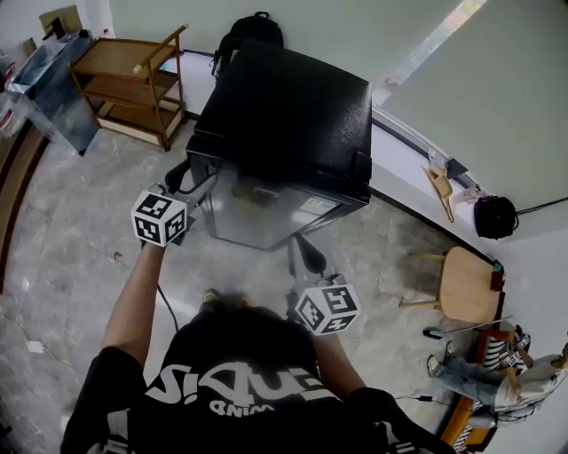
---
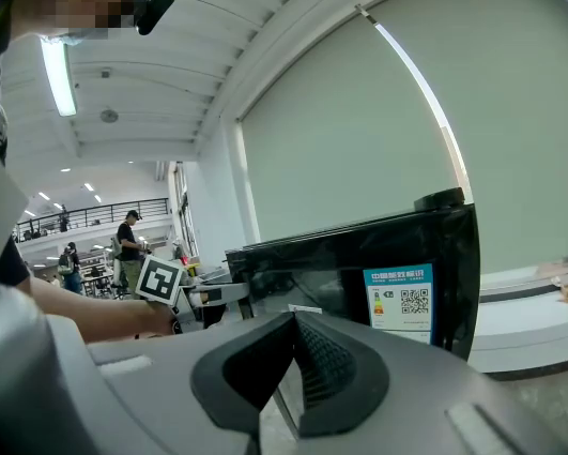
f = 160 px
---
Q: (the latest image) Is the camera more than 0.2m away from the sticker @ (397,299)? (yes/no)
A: No.
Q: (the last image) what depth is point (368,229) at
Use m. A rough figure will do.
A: Around 0.14m.
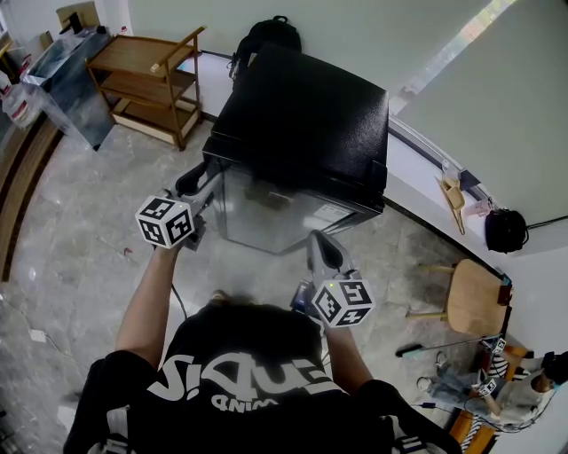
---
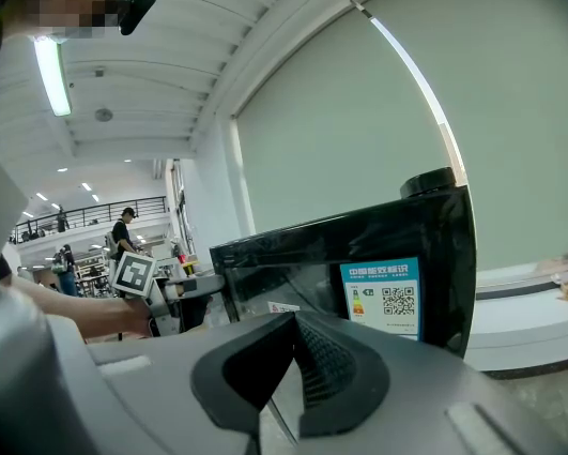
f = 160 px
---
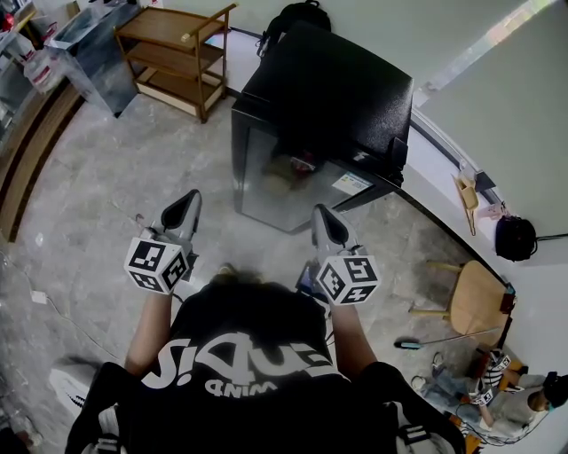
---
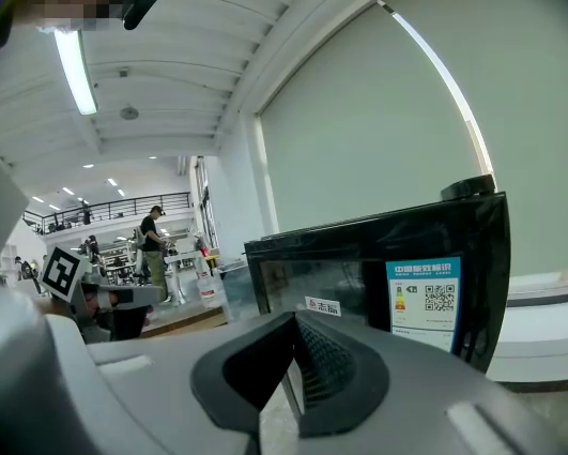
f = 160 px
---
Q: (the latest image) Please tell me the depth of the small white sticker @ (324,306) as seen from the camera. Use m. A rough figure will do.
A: Around 0.20m.
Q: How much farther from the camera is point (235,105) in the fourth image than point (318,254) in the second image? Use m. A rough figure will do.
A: 1.44m.
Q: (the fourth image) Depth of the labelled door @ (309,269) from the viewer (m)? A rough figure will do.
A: Around 0.17m.
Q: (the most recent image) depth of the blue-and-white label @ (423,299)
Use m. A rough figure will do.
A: Around 0.11m.
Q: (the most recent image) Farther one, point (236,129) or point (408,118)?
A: Point (236,129).
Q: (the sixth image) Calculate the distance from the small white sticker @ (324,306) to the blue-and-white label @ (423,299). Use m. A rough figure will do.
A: Around 0.13m.
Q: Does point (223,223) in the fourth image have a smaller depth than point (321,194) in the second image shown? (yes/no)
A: No.
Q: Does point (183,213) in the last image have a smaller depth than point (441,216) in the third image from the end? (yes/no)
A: No.
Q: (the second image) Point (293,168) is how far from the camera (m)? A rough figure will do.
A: Around 1.32m.
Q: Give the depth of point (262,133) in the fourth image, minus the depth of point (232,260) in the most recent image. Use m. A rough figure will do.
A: -1.37m.
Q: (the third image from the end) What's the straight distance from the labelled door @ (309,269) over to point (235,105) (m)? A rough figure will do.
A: Around 2.16m.
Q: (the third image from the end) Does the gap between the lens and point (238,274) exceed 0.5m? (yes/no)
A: No.
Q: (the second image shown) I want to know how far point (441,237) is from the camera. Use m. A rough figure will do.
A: Around 0.10m.
